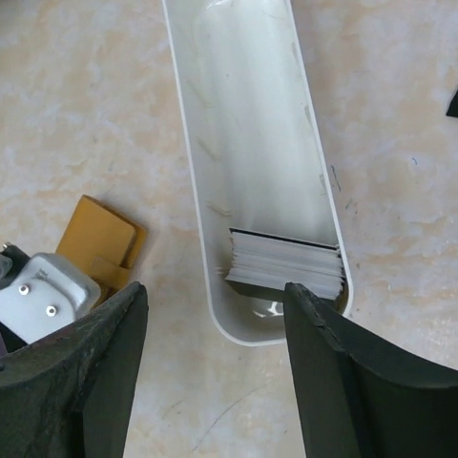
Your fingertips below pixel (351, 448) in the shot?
no

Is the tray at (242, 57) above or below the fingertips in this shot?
above

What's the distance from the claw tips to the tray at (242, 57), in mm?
319

